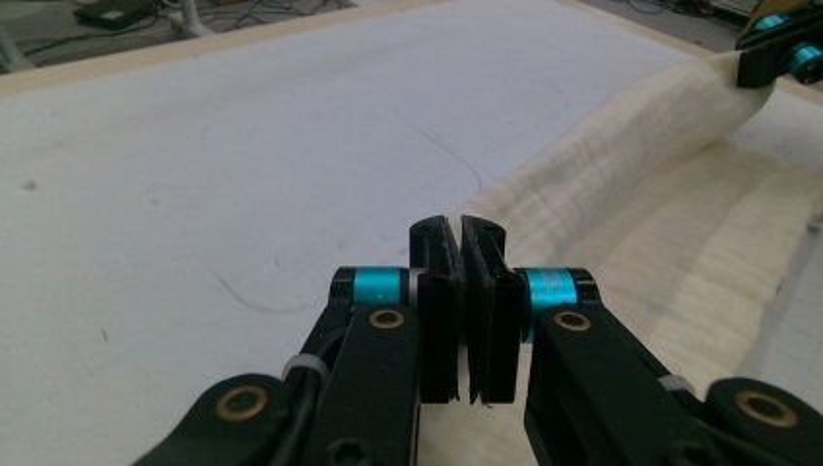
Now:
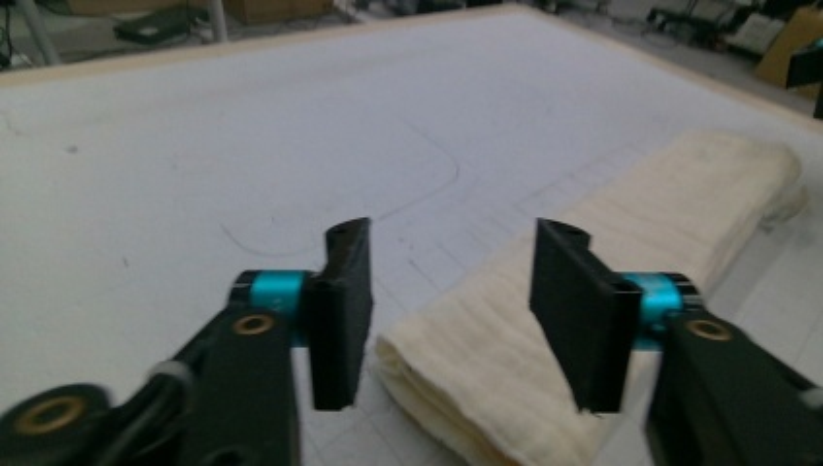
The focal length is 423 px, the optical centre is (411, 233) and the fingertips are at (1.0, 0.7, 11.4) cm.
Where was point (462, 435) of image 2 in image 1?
out of view
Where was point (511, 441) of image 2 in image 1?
out of view
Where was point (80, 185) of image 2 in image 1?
[42, 233]
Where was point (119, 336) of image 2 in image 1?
[103, 440]
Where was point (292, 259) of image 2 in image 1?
[304, 314]
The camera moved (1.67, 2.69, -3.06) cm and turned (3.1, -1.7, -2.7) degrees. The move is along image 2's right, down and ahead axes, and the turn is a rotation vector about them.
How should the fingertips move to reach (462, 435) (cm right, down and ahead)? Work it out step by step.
Same point in image 1: out of view, so can't triangulate
Depth by eye ≈ 13.5 cm
Right of the camera = (x − centre x) × depth / focal length = (462 − 411) × 13.5 / 423 = 1.6 cm
Down from the camera = (y − centre y) × depth / focal length = (435 − 233) × 13.5 / 423 = 6.4 cm
Offset = (right, down, depth) − fingertips = (1.6, 6.4, 13.5) − (1.0, 0.7, 11.4) = (0.6, 5.7, 2.1) cm
Between the fingers? no
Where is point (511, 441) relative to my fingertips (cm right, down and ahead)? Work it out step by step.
Same point in image 1: out of view, so can't triangulate
Depth by eye ≈ 12.4 cm
Right of the camera = (x − centre x) × depth / focal length = (511 − 411) × 12.4 / 423 = 2.9 cm
Down from the camera = (y − centre y) × depth / focal length = (441 − 233) × 12.4 / 423 = 6.1 cm
Offset = (right, down, depth) − fingertips = (2.9, 6.1, 12.4) − (1.0, 0.7, 11.4) = (1.9, 5.4, 1.0) cm
Between the fingers? no
